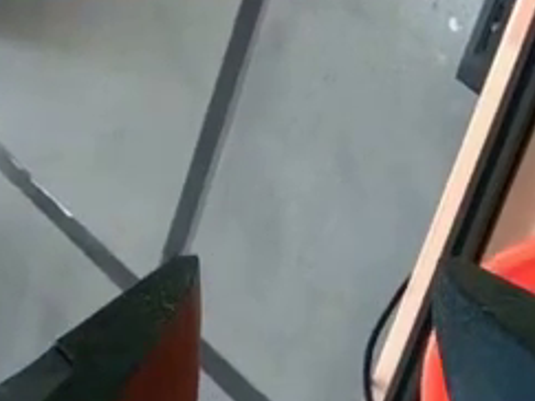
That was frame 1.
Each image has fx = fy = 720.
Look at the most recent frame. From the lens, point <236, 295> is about 1.81 m away.
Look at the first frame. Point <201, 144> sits 1.89 m from the camera.
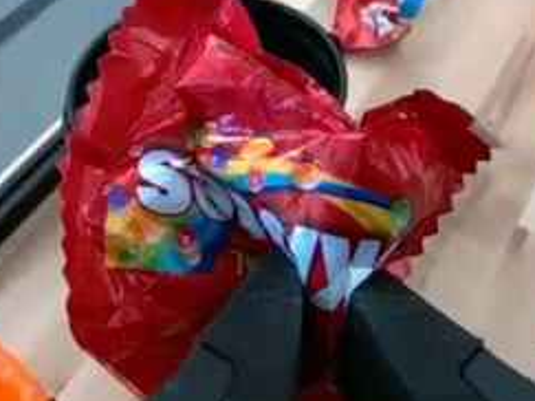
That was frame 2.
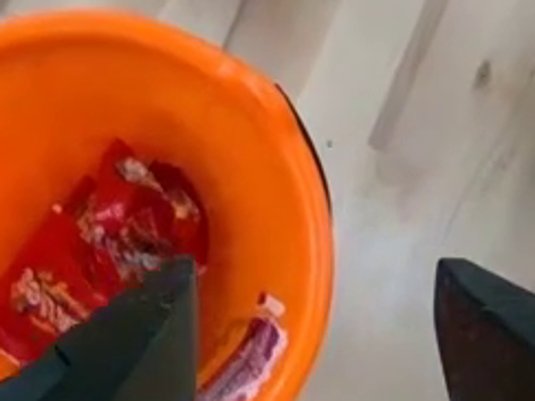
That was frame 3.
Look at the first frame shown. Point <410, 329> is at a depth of 0.50 m.
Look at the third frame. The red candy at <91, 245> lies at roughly 0.32 m from the camera.
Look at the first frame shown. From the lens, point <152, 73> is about 2.03 m away.
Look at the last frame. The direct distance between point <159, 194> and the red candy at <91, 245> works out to 0.04 m.
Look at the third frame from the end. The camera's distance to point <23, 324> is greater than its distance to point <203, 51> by 0.63 m.
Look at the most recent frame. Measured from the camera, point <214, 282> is 0.33 m away.
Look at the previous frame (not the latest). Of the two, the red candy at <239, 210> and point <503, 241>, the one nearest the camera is the red candy at <239, 210>.
